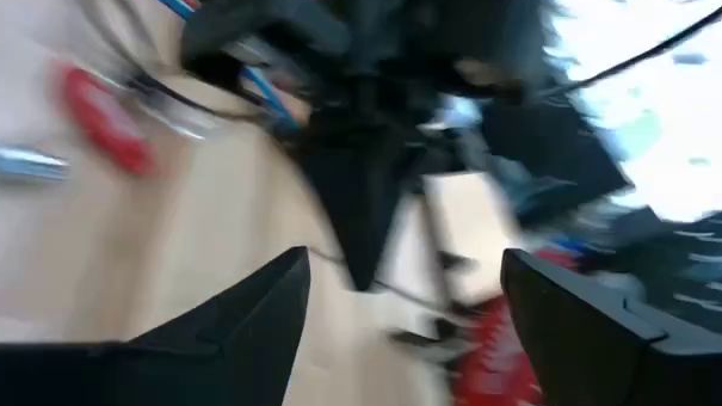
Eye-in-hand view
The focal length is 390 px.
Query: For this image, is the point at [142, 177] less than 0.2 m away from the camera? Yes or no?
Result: No
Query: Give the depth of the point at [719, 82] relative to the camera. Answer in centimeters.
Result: About 290.9 cm
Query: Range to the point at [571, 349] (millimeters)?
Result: About 75 mm
